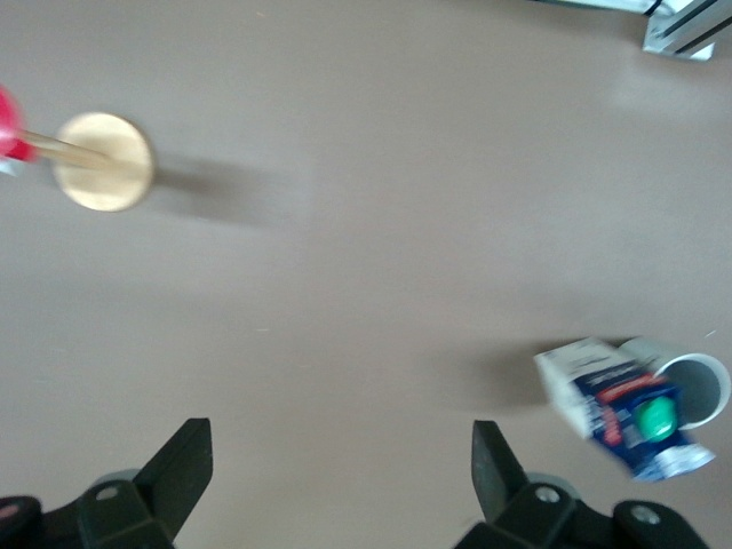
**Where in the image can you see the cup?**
(691,384)

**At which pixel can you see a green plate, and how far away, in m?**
I can't tell, because I don't see any green plate.

